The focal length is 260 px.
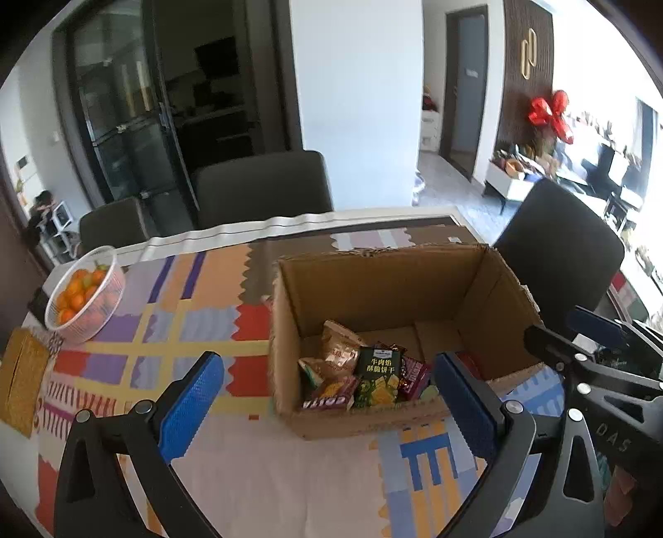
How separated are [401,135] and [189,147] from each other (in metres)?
2.912

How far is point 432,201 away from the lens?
2.072 meters

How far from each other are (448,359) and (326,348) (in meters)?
0.199

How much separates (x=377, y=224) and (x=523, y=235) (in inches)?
19.26

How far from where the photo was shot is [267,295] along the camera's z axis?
1.367 ft

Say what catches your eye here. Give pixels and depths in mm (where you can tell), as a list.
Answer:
- red bow-shaped balloon (551,113)
- assorted snack packets (365,377): 263 mm
- yellow textured box (20,377)

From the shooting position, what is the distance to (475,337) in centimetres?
28.9

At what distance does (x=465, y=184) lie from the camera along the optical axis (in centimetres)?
234.2

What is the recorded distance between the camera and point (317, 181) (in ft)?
2.103

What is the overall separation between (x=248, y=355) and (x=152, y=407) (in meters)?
0.287

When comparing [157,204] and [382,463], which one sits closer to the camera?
[382,463]

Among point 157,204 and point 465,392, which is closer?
point 465,392

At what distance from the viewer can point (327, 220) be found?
56.2 centimetres

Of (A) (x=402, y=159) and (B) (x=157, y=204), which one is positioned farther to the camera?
(B) (x=157, y=204)

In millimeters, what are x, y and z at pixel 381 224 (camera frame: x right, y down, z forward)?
(117, -127, 542)

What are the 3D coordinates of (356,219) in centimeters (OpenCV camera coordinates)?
(6.4, -14.0, 55.9)

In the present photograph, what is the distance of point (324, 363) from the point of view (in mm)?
273

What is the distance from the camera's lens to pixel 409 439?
0.247 m
